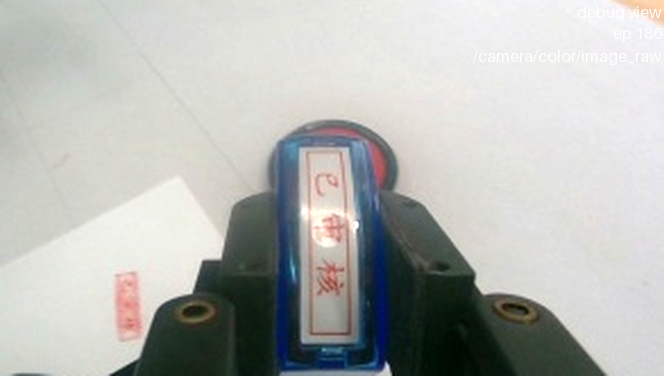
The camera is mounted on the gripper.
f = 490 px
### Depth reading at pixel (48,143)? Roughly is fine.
29 cm.

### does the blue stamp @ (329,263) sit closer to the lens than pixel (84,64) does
Yes.

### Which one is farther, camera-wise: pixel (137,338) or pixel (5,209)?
Pixel (5,209).

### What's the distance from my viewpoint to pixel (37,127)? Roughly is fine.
30 cm.

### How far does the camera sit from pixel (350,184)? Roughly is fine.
10 cm.

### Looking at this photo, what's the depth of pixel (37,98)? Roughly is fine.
32 cm.

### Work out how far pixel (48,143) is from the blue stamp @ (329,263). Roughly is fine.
27 cm.

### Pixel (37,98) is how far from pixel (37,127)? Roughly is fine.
3 cm.

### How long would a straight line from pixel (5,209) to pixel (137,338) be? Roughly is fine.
12 cm.

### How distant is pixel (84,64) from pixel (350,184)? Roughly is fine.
31 cm.

